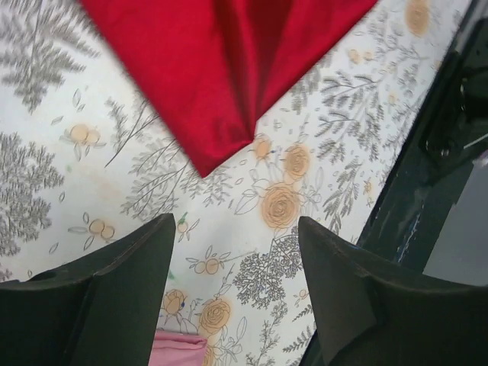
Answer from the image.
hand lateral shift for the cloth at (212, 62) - 2 cm to the left
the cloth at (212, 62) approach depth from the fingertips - 13 cm
